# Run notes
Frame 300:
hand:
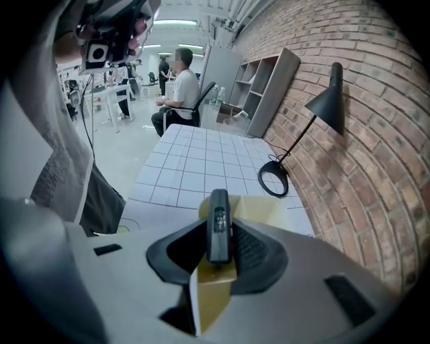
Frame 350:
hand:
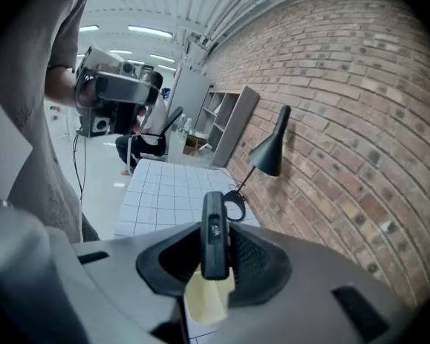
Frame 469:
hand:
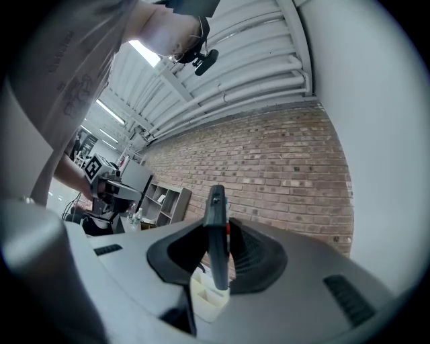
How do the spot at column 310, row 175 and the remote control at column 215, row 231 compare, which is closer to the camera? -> The remote control at column 215, row 231.
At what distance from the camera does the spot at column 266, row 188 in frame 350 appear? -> 55.3 cm.
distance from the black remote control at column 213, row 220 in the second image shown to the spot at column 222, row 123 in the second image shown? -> 99.6 cm.
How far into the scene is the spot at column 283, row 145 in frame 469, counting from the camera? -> 79.4 cm.
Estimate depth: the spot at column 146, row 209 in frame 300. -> 20.5 cm.
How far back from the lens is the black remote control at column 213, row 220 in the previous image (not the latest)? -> 8.6 cm.
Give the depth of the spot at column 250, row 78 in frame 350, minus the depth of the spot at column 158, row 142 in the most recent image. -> -230.0 cm.
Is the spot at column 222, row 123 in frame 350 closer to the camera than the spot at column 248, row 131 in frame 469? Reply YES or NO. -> YES.
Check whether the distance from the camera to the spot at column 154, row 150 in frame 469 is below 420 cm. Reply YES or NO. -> YES.
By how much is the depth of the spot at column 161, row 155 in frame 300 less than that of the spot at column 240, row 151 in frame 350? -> 44.6 cm.
